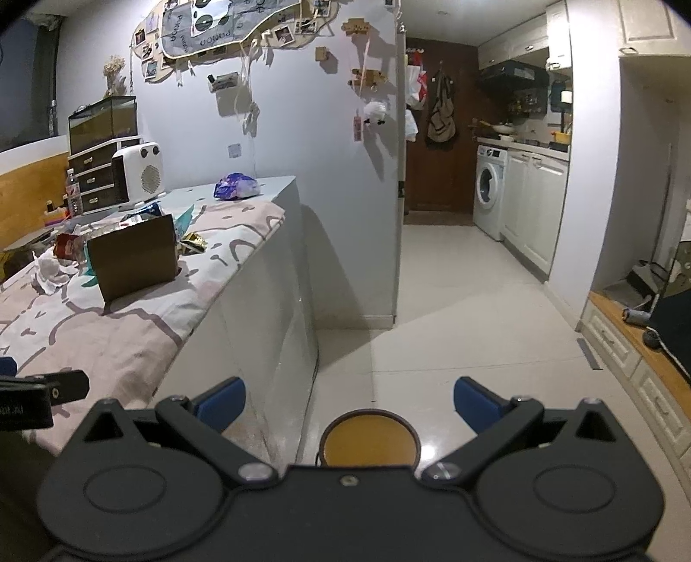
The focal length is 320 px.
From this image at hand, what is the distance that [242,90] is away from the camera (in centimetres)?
104.6

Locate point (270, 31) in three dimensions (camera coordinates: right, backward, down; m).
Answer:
(-0.329, -0.912, -1.068)

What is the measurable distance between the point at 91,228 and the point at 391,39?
1263mm

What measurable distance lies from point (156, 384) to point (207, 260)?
0.243 metres

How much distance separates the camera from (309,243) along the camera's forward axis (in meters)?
1.388

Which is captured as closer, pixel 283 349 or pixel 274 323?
pixel 274 323

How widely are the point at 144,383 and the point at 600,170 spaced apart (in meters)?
1.869

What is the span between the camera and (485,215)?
2805 mm

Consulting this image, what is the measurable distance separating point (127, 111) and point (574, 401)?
231.6cm

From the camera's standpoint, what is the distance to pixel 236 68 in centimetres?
99.0

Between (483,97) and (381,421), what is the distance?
3392mm

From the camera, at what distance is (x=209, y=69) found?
38.67 inches

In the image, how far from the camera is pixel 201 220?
2.228 feet

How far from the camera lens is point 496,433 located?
0.069 metres

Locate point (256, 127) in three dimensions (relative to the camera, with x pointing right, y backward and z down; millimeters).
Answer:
(-391, -1132, -699)

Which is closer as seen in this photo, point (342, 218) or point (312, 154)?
point (312, 154)

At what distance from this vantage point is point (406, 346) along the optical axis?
1.480m

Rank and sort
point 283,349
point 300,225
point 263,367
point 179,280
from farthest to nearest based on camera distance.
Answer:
point 300,225 > point 283,349 > point 263,367 > point 179,280

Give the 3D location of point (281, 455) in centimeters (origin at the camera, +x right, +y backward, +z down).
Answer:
(-19.4, -78.5, 42.5)

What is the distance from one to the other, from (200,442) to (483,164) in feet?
10.560

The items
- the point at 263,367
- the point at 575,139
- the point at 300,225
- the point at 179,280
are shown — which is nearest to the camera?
the point at 179,280

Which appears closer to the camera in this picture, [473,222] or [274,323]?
[274,323]

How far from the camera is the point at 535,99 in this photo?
2.219 m
